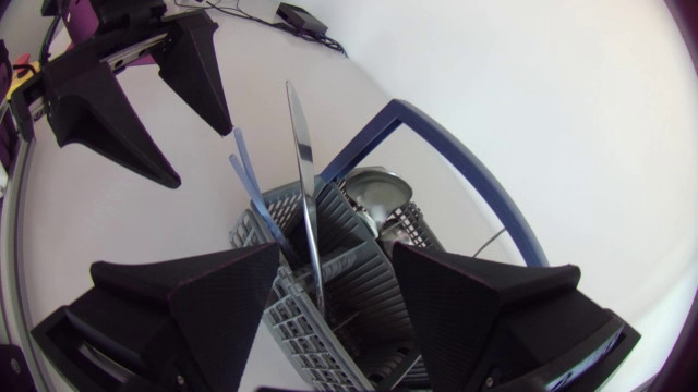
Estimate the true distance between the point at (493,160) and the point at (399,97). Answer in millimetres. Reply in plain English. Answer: 350 millimeters or so.
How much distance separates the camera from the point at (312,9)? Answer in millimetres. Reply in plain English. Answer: About 913 millimeters from the camera.
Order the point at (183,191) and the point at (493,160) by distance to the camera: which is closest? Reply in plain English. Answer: It's the point at (183,191).
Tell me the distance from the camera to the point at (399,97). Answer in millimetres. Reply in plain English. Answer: 740 millimeters from the camera.
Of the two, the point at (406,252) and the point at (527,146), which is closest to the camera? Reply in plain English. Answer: The closer one is the point at (406,252).
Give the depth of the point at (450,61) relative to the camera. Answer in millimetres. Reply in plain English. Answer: The point at (450,61) sits about 596 millimeters away.
